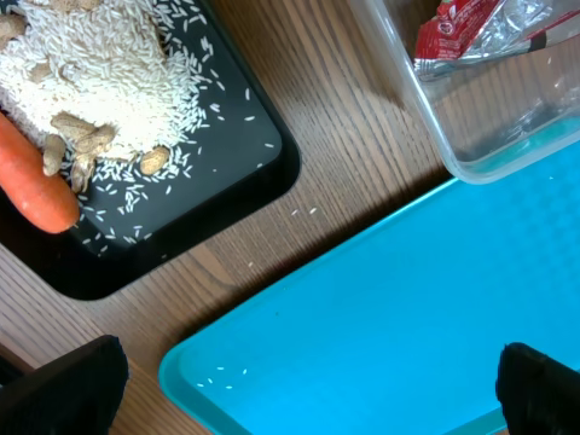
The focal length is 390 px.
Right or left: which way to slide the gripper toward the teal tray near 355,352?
Right
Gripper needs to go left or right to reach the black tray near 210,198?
Left
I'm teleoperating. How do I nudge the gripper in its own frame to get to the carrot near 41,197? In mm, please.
167mm to the left, 22mm down, 150mm forward
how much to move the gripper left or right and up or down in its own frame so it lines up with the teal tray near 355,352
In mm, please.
40mm to the right, 200mm down
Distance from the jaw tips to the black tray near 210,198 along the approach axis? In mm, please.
188mm
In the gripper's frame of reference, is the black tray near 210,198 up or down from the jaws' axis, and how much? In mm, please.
39mm down
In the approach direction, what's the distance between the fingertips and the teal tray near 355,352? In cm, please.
20.2cm
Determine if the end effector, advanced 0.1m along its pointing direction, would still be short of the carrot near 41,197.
Yes
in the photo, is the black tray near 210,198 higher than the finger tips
Yes
